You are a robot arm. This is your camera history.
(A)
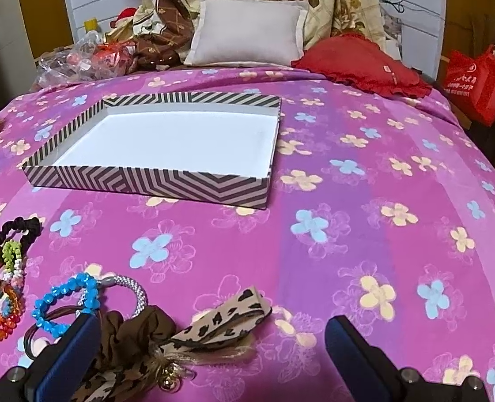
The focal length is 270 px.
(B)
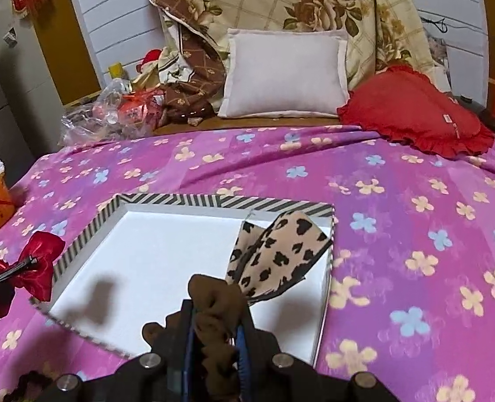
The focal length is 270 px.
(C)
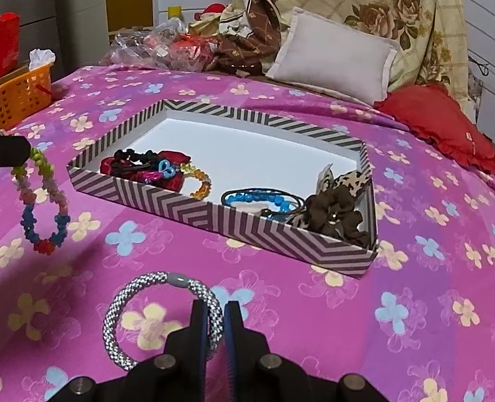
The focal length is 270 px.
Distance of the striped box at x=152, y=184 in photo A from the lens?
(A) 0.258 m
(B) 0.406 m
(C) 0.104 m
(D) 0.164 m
A
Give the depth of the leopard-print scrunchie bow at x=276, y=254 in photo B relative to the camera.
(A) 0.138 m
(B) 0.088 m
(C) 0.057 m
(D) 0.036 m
A
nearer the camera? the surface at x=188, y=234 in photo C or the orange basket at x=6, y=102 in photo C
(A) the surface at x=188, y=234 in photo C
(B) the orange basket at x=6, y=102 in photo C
A
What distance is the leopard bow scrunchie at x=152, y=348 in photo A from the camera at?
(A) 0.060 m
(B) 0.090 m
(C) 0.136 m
C
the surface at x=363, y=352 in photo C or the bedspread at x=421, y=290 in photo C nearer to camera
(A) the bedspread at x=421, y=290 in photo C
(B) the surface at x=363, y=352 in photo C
B
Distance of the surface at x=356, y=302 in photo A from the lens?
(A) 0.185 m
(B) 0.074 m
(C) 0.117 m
A
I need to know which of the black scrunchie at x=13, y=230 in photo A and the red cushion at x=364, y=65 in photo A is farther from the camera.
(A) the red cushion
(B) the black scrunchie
A
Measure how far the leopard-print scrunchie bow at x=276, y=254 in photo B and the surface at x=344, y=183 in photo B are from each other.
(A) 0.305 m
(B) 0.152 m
A
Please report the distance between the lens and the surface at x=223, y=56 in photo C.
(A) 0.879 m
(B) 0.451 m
A
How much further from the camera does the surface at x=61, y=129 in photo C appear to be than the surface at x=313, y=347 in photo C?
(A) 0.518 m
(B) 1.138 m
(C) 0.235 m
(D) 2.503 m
C
